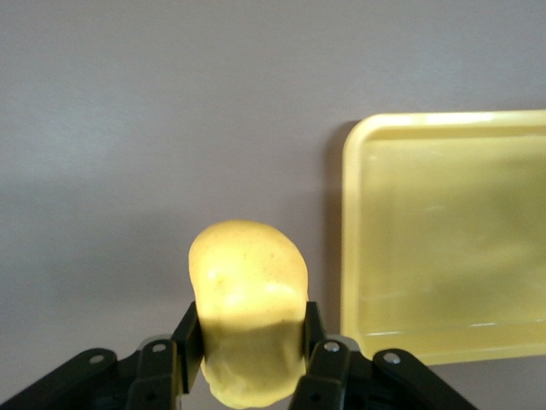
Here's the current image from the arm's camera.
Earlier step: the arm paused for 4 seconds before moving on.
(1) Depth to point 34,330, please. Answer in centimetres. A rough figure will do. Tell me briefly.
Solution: Somewhere near 34 cm.
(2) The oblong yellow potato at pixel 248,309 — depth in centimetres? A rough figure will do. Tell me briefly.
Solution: I'd estimate 14 cm.
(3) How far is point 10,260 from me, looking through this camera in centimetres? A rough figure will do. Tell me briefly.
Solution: Somewhere near 32 cm.
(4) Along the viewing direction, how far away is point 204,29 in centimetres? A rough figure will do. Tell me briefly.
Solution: Roughly 29 cm.
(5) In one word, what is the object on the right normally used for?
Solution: Holding
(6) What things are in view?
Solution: Potato, yellow tray, black gripper, grey surface
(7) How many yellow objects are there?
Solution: Two yellow objects
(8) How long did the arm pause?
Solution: The arm paused for 4 seconds.
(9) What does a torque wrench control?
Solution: How tightly a bolt is turned
